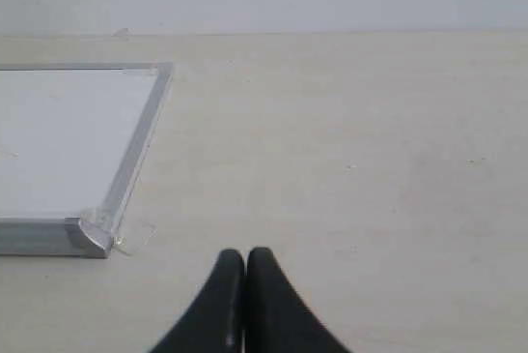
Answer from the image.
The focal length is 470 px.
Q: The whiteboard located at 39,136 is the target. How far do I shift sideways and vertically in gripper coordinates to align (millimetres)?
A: 205 mm left, 77 mm down.
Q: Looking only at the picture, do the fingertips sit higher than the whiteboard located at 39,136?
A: No.
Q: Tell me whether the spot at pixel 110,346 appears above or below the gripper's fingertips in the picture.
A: Below.
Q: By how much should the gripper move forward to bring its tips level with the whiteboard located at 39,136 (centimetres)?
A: 35.6 cm.
